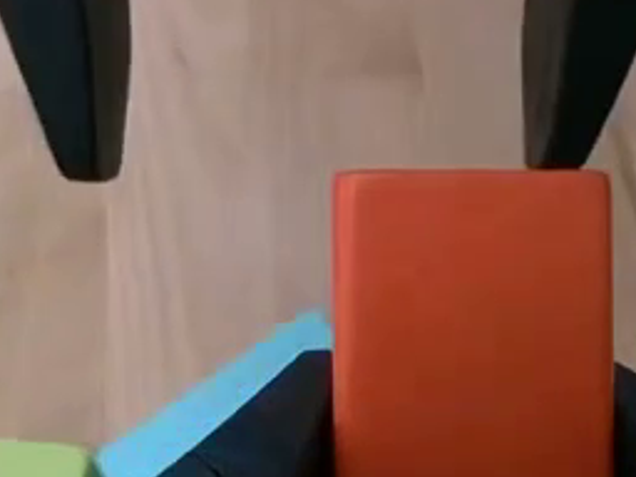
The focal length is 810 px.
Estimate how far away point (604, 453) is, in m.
0.08
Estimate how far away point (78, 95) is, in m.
0.08
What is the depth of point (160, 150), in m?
0.23
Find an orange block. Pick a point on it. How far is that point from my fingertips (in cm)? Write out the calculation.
Where the fingertips would meet: pixel (456, 401), depth: about 11.0 cm
Orange block: pixel (470, 361), depth: about 8.0 cm
Ahead = object depth - fingertip depth = 8.0 - 11.0 = -3.0 cm
Right of the fingertips: about -0.1 cm
Down from the fingertips: about -0.9 cm
Straight-line distance = sqrt(ahead^2 + right^2 + down^2) = sqrt((-3.0)^2 + (-0.1)^2 + (-0.9)^2) = 3.1 cm
